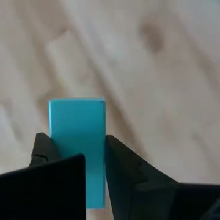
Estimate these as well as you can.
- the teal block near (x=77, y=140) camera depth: 10 cm
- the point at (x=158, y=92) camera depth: 21 cm
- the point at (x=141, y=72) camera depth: 21 cm
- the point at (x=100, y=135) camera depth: 10 cm
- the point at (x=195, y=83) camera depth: 21 cm
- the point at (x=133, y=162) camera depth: 8 cm
